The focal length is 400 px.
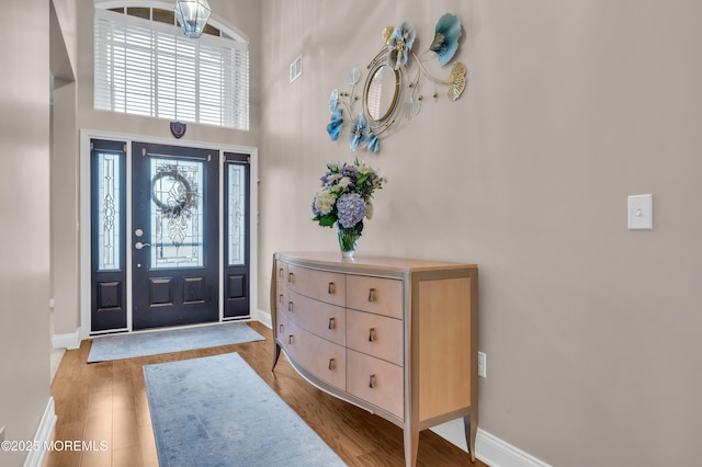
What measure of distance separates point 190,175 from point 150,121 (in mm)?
737

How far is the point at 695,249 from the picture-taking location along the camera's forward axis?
1.29 m

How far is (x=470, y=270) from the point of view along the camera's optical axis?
2.02 metres

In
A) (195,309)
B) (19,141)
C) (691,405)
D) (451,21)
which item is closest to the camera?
(691,405)

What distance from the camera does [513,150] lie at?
189 centimetres

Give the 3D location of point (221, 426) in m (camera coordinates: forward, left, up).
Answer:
(2.36, 0.76, -1.13)

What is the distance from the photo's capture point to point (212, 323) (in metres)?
4.98

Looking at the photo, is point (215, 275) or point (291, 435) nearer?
point (291, 435)

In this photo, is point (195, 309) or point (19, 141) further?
point (195, 309)

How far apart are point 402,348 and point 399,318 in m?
0.13

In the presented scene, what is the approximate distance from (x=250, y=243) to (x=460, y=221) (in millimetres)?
3567

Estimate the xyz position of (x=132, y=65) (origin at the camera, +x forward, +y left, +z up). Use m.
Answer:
(4.59, 2.49, 1.91)

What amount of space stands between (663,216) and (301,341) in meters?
2.07

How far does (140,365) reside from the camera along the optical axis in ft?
11.4

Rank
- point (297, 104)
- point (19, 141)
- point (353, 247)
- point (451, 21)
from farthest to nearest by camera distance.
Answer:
point (297, 104), point (353, 247), point (451, 21), point (19, 141)

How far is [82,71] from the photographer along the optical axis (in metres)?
4.24

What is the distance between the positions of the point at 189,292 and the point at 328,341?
3.10m

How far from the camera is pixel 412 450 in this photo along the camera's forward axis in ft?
5.93

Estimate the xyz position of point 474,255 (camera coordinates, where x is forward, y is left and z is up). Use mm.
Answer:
(2090, -638, -116)

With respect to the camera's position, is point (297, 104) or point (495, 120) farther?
point (297, 104)

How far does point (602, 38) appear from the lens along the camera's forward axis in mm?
1548

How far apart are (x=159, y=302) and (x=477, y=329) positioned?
394cm

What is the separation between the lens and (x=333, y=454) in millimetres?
2080
